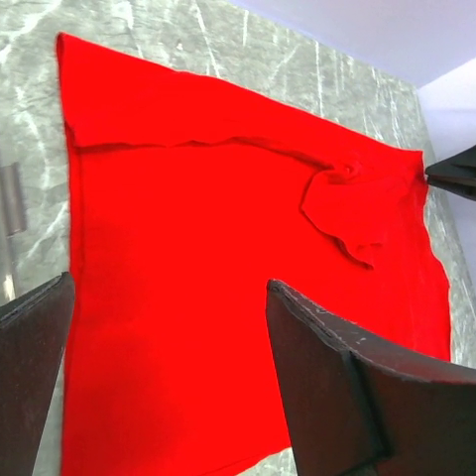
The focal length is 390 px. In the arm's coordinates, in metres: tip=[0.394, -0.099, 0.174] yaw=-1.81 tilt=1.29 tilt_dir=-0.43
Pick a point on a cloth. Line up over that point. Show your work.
Cloth: pixel (212, 188)
Where the gripper would land: (52, 328)
Offset right in the image: about 0.138 m
Offset up in the image: about 0.150 m
Image right, in the arm's axes = (cos(yaw), sin(yaw)) = (cos(-1.81), sin(-1.81)) = (-0.237, -0.972)
Image up, in the arm's axes = (-sin(yaw), cos(yaw)) = (0.972, -0.237)
Move = offset right * image right + offset up * image up = 0.138 * (-0.237, -0.972) + 0.150 * (0.972, -0.237) = (0.113, -0.170) m
Goal = tip + move = (0.394, -0.099) + (0.113, -0.170) = (0.507, -0.269) m
Distance to move = sqrt(0.113^2 + (-0.170)^2) = 0.204 m
Lined up before the move (within 0.02 m)? 0.204 >= 0.02, so no
